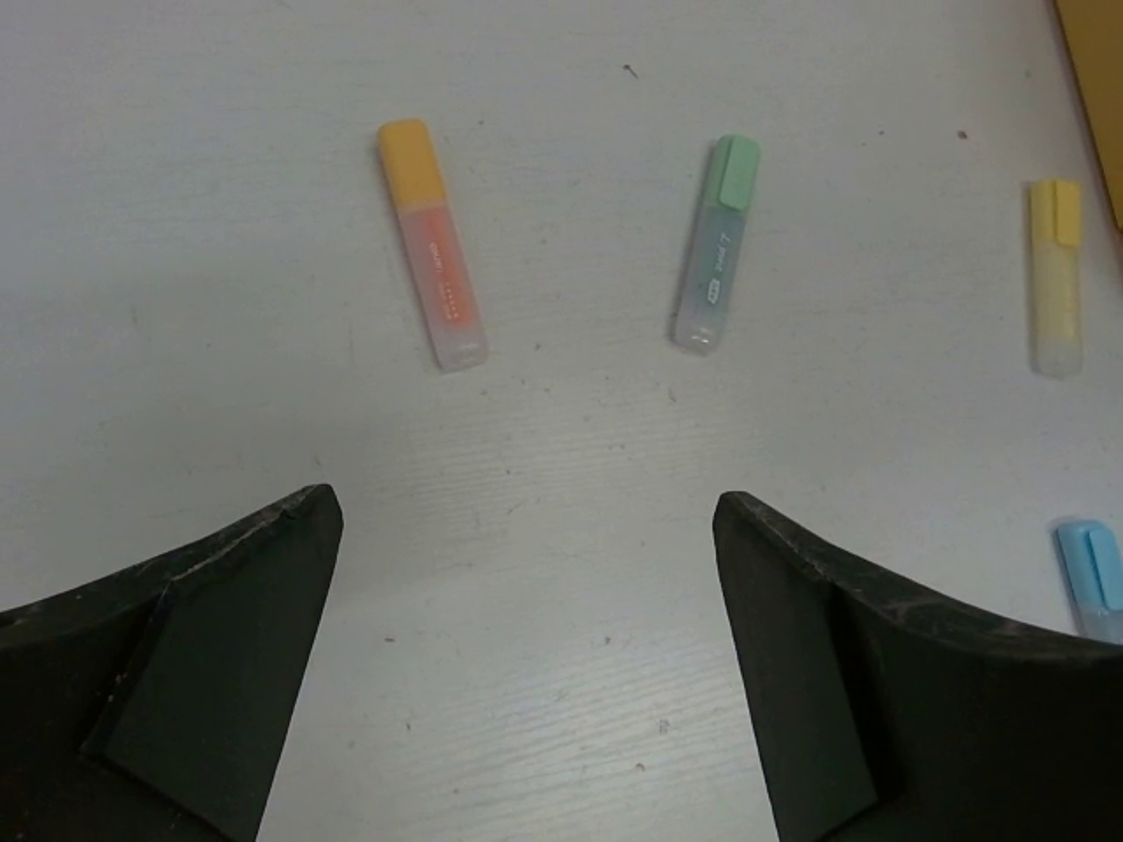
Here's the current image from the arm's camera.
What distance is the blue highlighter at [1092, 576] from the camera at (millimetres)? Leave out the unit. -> 348
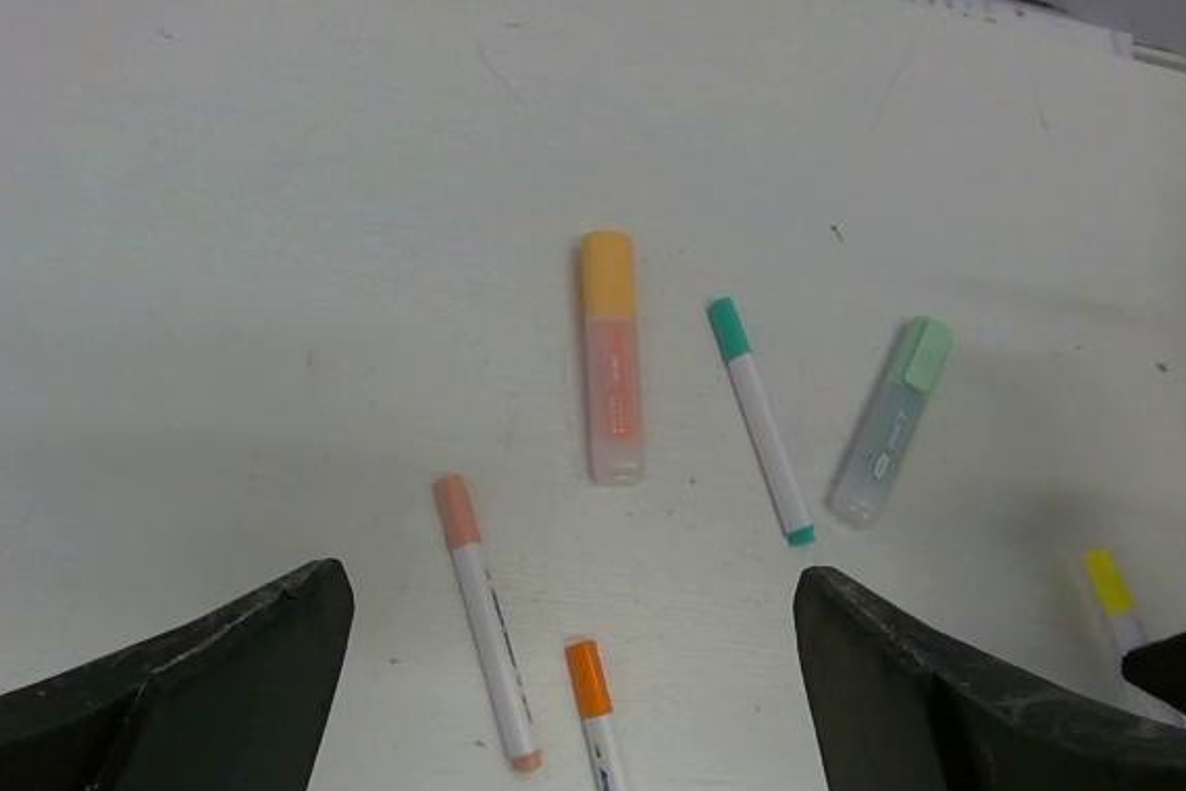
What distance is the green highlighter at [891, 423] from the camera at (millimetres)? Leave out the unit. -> 390
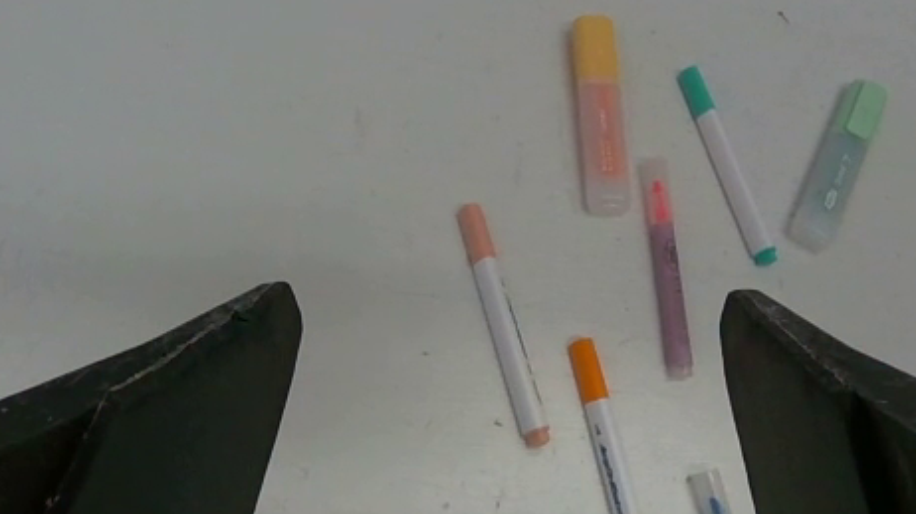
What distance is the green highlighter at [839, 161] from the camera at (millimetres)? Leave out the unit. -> 441
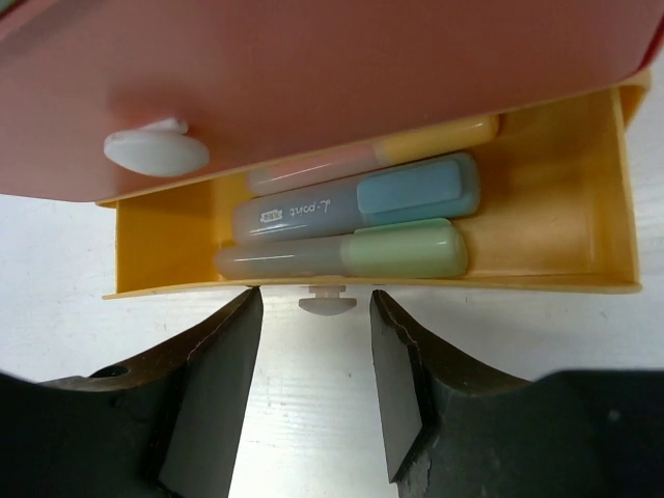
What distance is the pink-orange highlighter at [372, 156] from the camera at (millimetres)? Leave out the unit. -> 151
